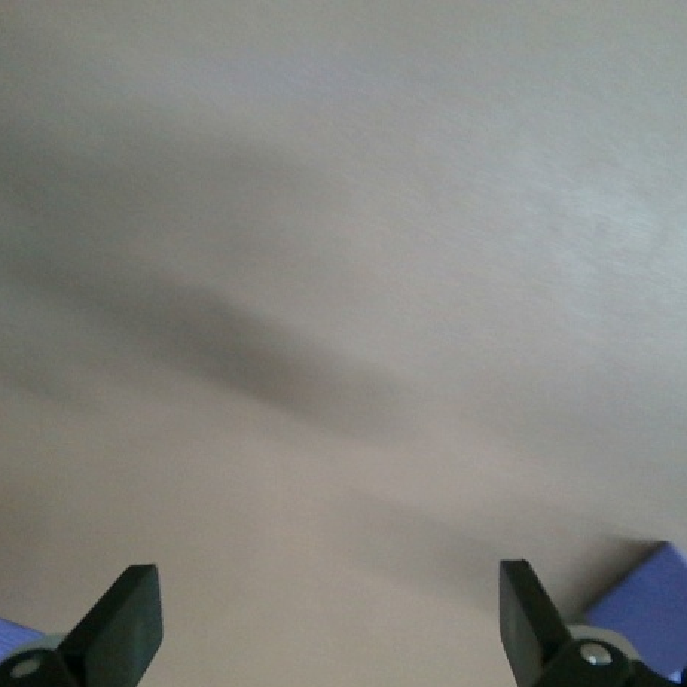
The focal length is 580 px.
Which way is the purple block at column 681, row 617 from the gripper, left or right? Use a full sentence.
The lateral correction needed for the purple block at column 681, row 617 is to the right.
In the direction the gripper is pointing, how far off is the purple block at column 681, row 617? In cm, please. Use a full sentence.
Along where the gripper points, the separation between its tips and the purple block at column 681, row 617 is 8.6 centimeters.
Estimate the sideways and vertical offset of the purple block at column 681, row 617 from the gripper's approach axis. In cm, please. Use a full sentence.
The sideways and vertical offset from the gripper's axis to the purple block at column 681, row 617 is 15.4 centimeters to the right and 6.8 centimeters down.
